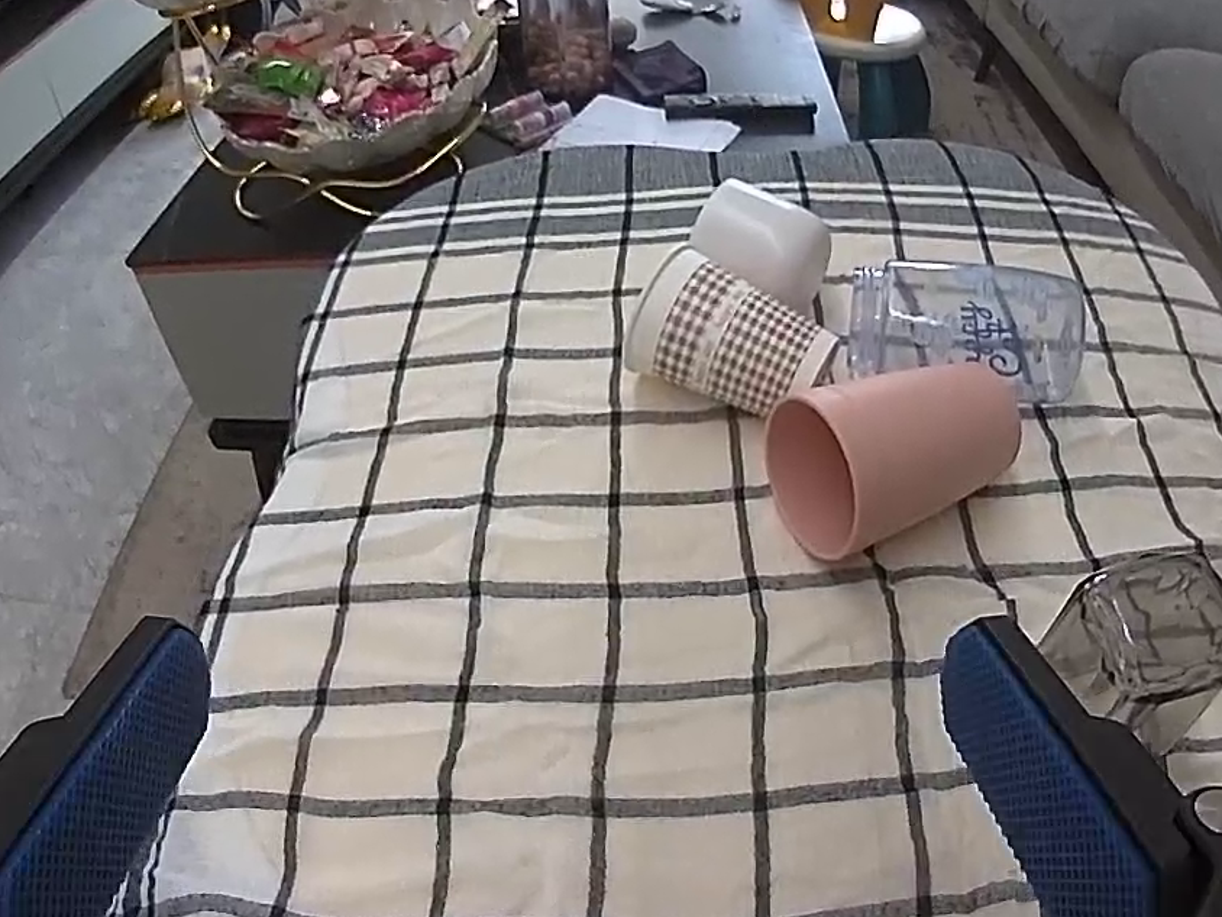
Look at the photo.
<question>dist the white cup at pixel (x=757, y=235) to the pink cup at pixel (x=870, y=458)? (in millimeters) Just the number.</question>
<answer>168</answer>
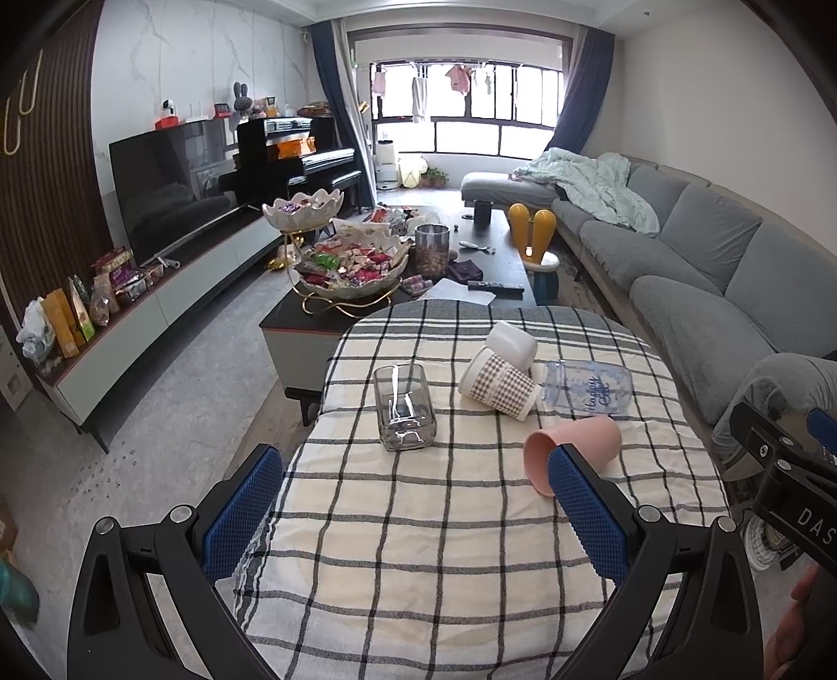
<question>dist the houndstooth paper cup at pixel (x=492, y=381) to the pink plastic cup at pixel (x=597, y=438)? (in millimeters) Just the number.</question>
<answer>143</answer>
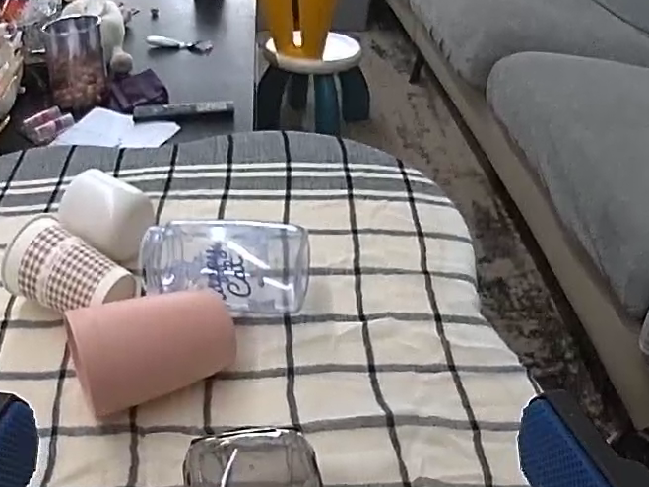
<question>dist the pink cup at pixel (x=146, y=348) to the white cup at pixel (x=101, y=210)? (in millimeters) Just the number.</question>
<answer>160</answer>
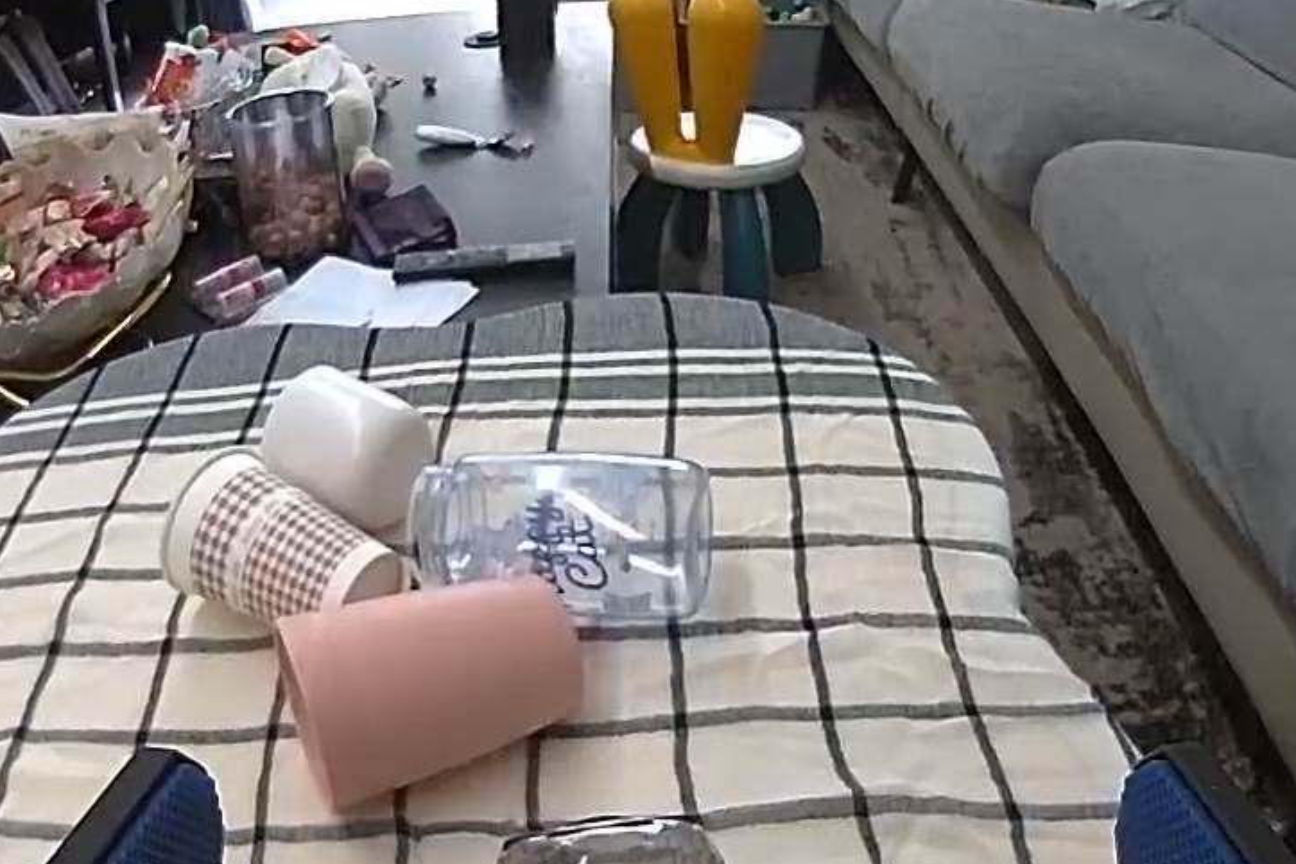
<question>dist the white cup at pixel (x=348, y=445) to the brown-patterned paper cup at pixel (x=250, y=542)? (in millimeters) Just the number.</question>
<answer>74</answer>
